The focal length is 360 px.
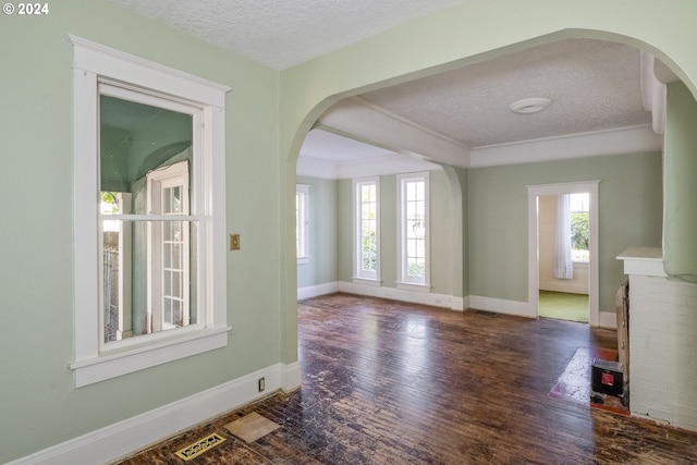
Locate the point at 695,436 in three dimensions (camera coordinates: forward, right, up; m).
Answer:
(2.48, 2.37, -1.39)

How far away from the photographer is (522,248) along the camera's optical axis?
18.9 ft

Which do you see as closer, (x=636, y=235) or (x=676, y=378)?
(x=676, y=378)

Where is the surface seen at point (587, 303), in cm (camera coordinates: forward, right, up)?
(679, 446, -132)

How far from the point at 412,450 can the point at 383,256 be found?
4.93 m

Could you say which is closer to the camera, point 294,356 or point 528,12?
point 528,12

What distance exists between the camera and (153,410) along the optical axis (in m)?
2.36

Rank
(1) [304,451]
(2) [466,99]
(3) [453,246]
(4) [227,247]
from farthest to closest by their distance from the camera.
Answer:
1. (3) [453,246]
2. (2) [466,99]
3. (4) [227,247]
4. (1) [304,451]

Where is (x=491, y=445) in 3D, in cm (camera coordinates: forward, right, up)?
(236, 93, -139)

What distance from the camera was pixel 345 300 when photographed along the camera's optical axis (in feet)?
23.0

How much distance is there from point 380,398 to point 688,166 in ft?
9.12

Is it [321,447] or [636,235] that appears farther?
[636,235]

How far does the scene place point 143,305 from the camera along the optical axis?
2477 millimetres

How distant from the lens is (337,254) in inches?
309

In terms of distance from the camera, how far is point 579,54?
2.78m

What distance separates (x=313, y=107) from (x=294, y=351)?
2069 mm

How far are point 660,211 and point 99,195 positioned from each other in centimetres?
609

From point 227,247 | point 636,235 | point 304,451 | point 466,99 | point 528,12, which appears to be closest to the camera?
point 528,12

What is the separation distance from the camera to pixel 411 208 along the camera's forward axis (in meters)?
6.83

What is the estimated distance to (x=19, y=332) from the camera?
1875 millimetres

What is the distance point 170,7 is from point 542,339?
5048 millimetres

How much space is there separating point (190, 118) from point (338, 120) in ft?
4.56

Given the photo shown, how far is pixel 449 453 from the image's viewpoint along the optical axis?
7.47 feet
